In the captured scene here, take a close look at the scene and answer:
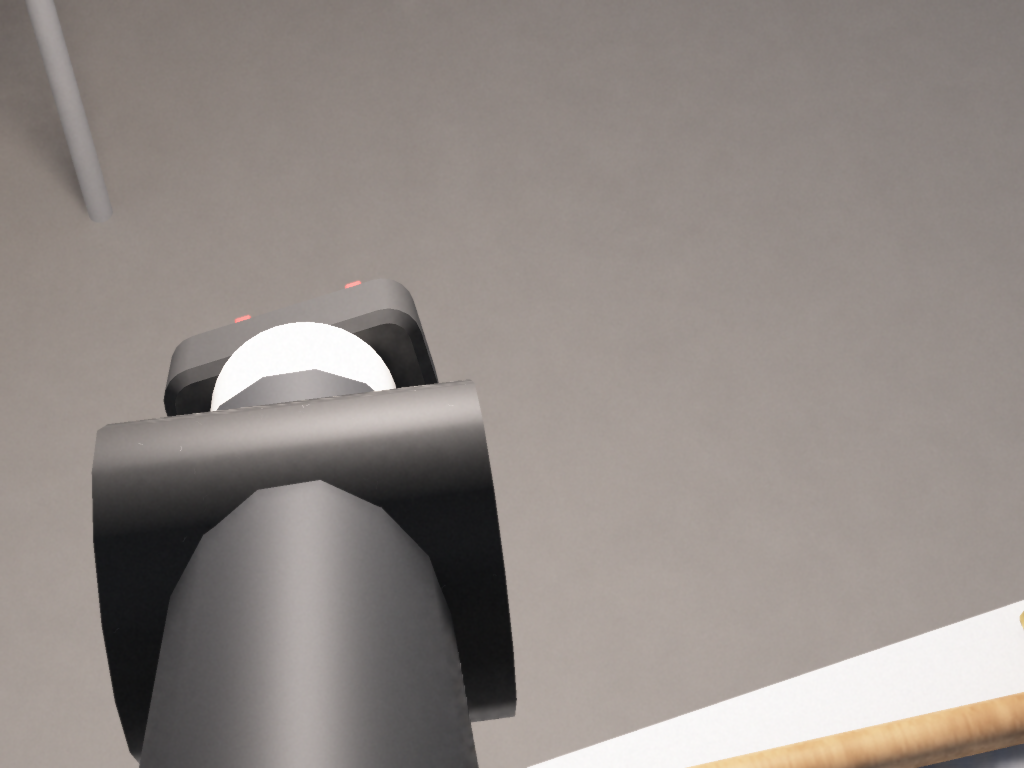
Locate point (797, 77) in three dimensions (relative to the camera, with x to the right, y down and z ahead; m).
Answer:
(0.351, -0.376, 2.336)

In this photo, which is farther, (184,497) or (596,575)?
(596,575)

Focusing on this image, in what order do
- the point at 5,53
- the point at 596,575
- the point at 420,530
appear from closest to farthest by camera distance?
the point at 420,530 → the point at 596,575 → the point at 5,53

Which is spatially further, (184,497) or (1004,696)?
(1004,696)

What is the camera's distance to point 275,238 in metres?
2.20

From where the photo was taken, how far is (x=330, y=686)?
36.8 cm

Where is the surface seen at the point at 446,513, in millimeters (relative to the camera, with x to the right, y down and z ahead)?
(-16, 33, 479)

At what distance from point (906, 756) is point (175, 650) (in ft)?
1.98

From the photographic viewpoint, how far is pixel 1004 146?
2266mm

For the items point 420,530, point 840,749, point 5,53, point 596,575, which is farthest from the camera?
point 5,53

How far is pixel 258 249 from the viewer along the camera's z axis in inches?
86.18

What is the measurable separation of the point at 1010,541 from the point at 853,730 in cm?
105.4

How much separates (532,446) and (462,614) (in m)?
1.55

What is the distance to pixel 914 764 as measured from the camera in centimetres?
94.9

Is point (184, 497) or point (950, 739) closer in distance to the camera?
point (184, 497)

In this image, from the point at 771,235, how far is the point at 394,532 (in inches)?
69.51

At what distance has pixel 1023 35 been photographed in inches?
93.43

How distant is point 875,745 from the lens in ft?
3.10

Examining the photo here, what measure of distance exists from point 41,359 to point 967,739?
54.70 inches

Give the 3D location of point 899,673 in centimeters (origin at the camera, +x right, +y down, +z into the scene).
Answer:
(20.3, 15.1, 99.5)

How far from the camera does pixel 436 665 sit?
409 mm

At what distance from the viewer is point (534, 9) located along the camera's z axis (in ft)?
7.91

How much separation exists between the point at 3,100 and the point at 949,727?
1699 mm
